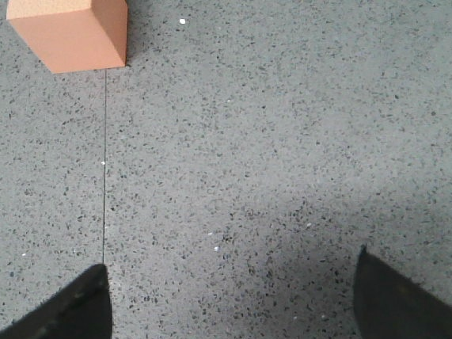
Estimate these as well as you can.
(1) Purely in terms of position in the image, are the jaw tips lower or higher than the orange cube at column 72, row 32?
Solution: lower
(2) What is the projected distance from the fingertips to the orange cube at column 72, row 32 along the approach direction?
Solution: 19.3 cm
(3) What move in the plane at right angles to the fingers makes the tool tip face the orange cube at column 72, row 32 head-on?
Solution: left by 11.1 cm, up by 7.2 cm
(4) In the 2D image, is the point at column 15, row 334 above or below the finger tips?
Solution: below
